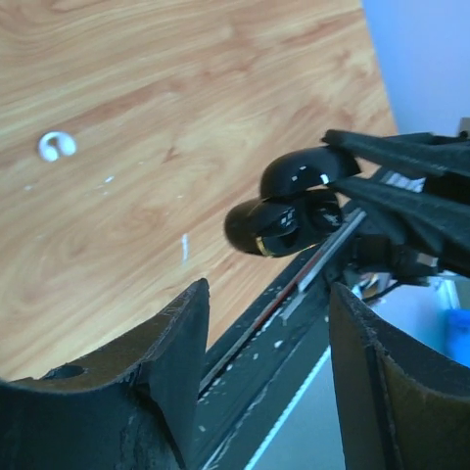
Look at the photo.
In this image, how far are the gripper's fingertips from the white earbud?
11.1 inches

